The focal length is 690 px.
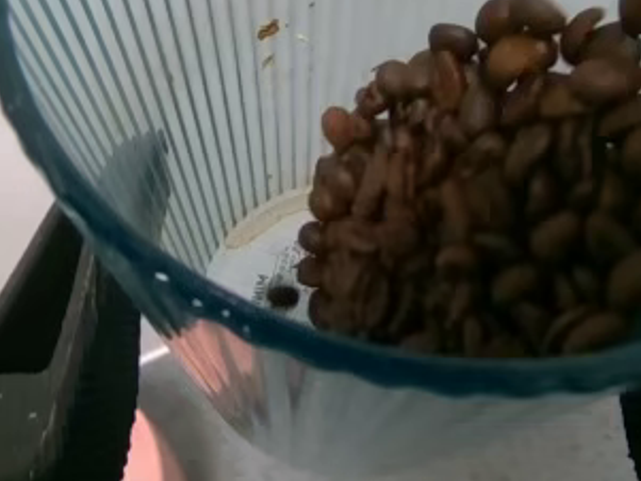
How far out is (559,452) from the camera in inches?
12.55

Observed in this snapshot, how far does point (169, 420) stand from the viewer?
41.2cm

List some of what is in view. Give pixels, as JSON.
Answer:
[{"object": "cup", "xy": [190, 67]}]

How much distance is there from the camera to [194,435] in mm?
400

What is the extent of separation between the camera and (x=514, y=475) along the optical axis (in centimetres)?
32.1

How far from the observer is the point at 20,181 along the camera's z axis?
34.1 centimetres

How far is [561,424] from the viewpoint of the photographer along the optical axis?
1.066ft
